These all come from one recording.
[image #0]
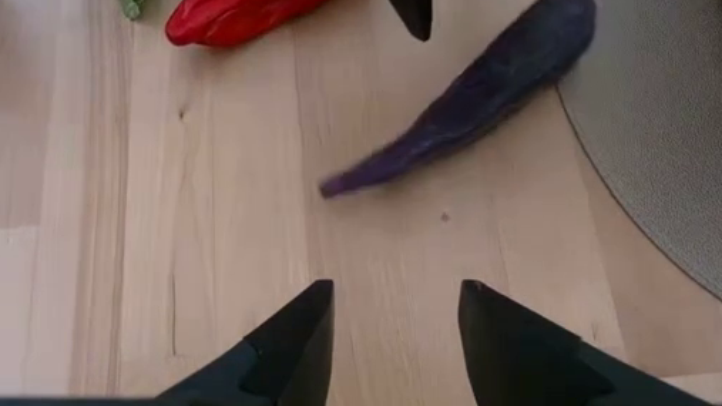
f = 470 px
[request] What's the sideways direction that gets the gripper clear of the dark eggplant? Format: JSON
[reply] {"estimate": "left"}
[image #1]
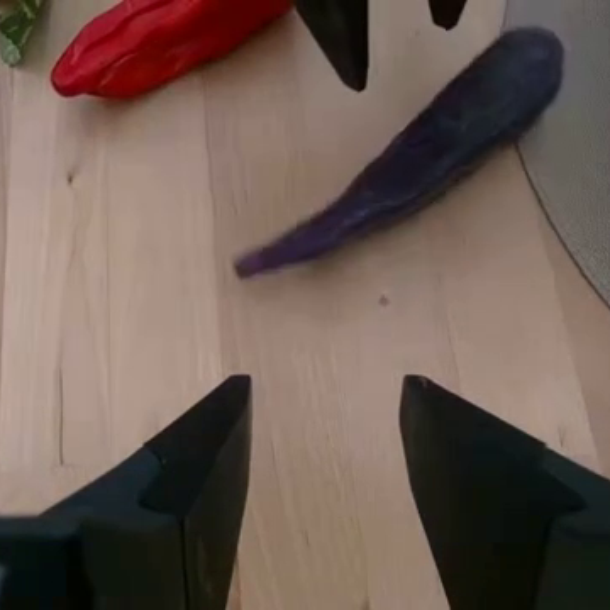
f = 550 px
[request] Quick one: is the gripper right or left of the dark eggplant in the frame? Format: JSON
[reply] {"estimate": "left"}
